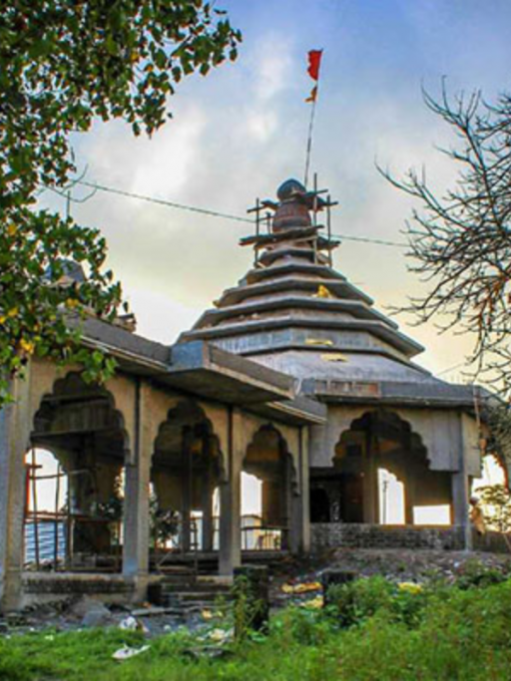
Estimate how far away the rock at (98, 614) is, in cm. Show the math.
Edge pixels: (83, 616), (111, 616)
Actual span ≈ 36.6 cm
Span in pixels = 111 − 83 = 28 px
Focal length ≈ 970 px
Distance from the camera = focal length × actual span / span in pixels = 970 × 36.6 / 28 = 1267.9 cm
